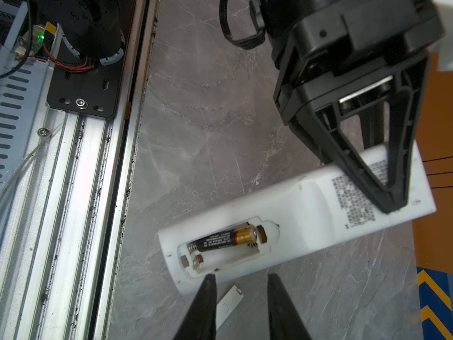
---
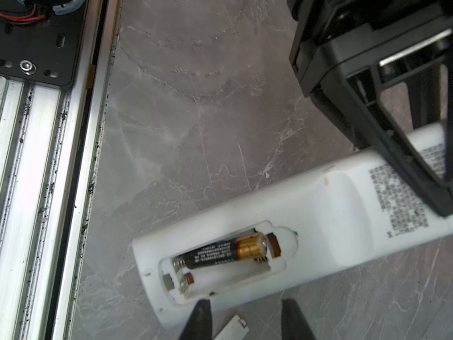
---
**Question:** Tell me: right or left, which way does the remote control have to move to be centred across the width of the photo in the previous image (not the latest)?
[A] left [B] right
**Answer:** A

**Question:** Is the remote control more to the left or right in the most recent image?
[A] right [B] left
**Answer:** A

